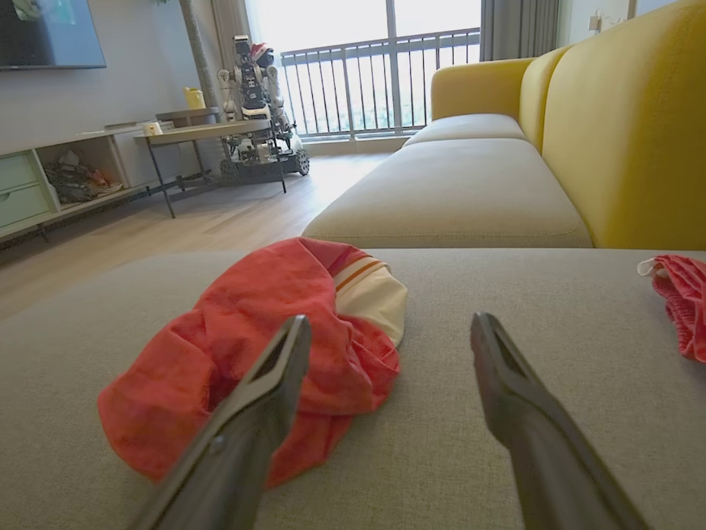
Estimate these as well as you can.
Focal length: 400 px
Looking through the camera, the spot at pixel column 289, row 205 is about 247.3 centimetres away.
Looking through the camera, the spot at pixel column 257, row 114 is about 301.0 centimetres away.
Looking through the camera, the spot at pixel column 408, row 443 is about 23.5 centimetres away.
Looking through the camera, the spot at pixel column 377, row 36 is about 376.7 centimetres away.
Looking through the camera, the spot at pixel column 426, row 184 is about 93.0 centimetres away.
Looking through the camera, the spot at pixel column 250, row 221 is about 222.8 centimetres away.
